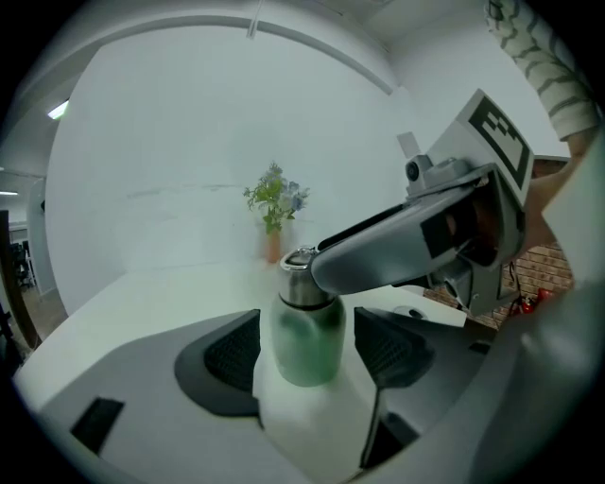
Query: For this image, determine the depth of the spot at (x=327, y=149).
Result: 65.3 centimeters
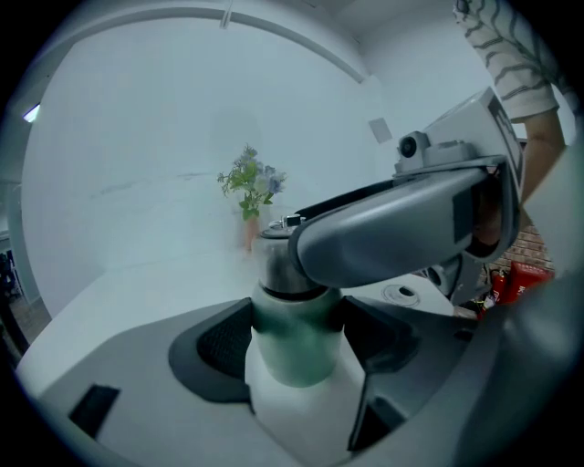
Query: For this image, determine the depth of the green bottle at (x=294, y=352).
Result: 8.9 centimeters
